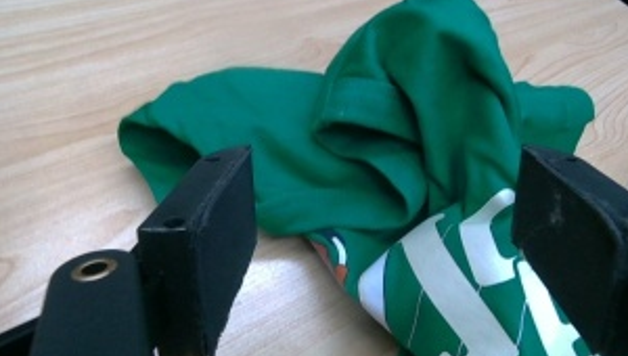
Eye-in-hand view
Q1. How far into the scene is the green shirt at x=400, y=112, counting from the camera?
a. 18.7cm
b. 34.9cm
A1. a

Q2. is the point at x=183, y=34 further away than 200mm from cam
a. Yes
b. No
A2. a

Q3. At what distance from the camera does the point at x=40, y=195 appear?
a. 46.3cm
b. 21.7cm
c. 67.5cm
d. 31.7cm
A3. b

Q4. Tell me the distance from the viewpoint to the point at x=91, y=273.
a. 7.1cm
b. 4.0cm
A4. a

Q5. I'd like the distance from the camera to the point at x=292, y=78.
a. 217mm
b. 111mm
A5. a

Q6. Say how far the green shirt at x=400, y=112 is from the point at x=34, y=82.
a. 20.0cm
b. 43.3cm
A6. a

